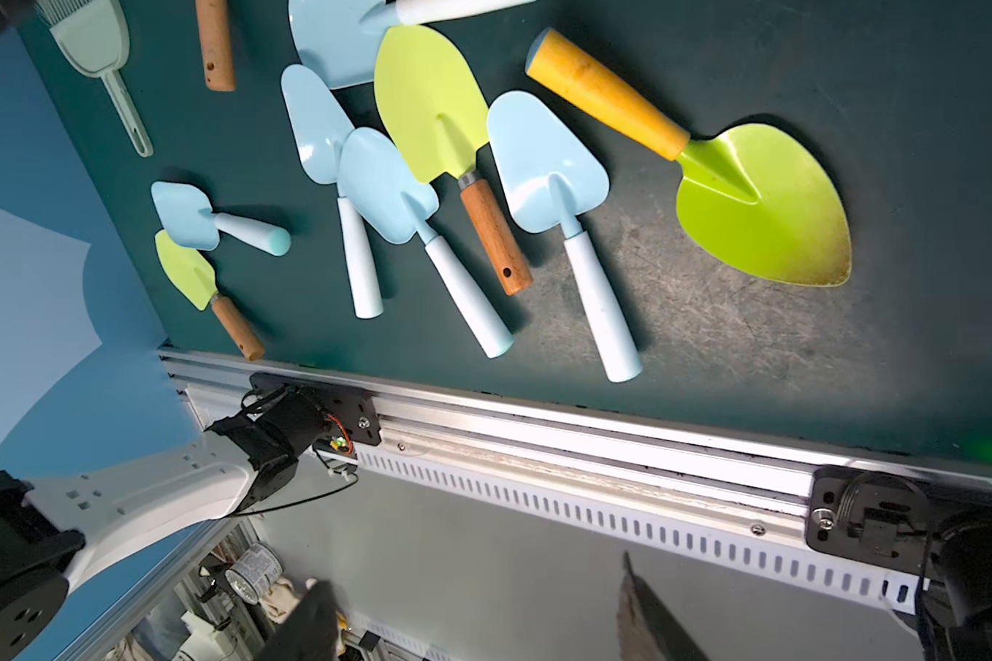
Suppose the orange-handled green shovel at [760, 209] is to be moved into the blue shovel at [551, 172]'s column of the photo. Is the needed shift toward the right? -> no
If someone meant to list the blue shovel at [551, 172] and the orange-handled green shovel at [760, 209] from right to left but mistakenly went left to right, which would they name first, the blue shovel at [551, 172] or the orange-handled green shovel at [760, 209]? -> the blue shovel
